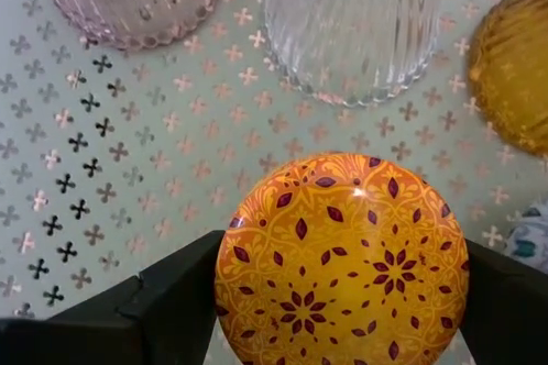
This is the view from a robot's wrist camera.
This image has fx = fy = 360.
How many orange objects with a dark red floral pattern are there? There is one orange object with a dark red floral pattern.
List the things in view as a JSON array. ["orange patterned round object", "black gripper fingers", "pinkish ribbed glass item", "clear ribbed glass item", "amber glass item", "pale surface with cross-shaped holes"]
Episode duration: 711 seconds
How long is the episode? The episode is 711 seconds long.
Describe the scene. A black gripper is around a shiny orange round object decorated with dark red petals. Behind it, pinkish, clear and amber glass-like items sit on a pale surface with rows of cross-shaped holes.
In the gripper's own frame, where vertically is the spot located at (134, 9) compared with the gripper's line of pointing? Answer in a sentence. The spot located at (134, 9) is 71 millimeters up.
